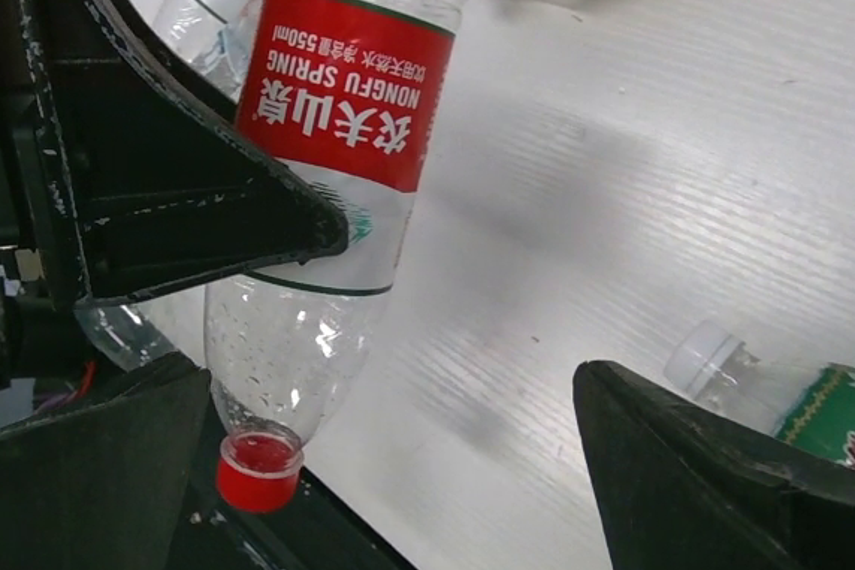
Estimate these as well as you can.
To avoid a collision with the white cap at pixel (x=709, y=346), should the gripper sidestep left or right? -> left
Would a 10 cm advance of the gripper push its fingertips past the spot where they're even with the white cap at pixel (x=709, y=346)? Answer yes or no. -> yes
